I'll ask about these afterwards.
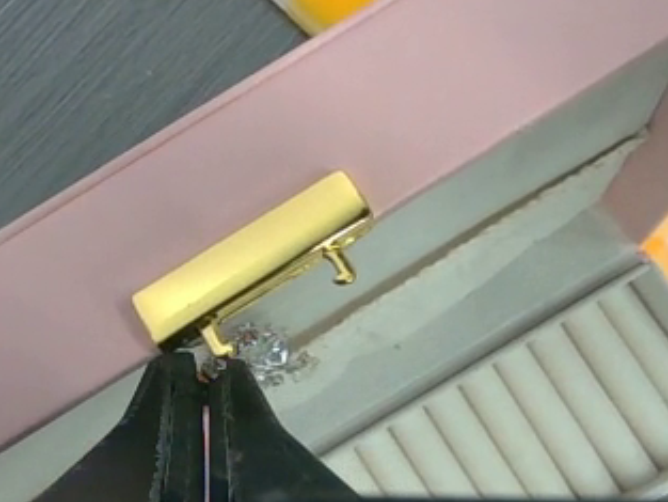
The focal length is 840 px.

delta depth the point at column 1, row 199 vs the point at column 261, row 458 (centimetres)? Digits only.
25.8
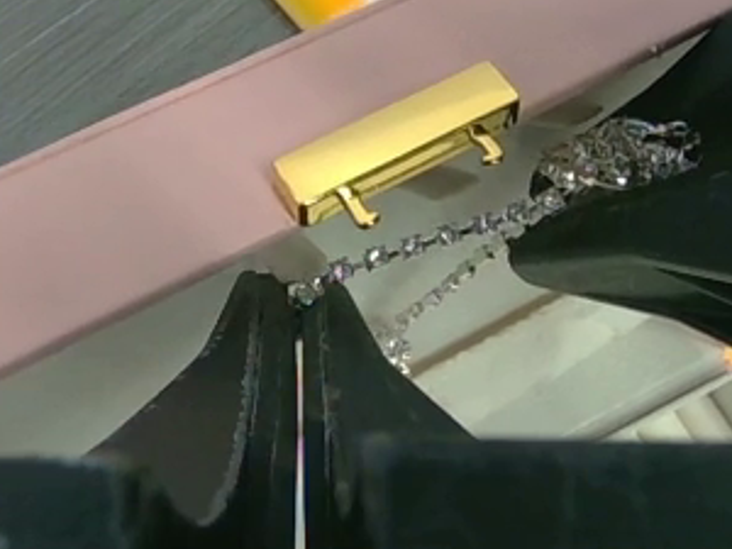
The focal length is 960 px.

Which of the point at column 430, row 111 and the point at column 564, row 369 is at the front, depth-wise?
point at column 430, row 111
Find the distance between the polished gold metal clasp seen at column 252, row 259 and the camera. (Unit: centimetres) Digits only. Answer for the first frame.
10.5
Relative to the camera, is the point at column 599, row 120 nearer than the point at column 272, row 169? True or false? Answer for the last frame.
false
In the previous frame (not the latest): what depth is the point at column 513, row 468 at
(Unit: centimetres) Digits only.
28.0
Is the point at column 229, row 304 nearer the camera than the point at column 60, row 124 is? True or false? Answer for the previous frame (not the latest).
true
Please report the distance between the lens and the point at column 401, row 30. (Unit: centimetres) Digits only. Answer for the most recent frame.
12.6
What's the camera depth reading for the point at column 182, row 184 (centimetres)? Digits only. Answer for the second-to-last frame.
11.2
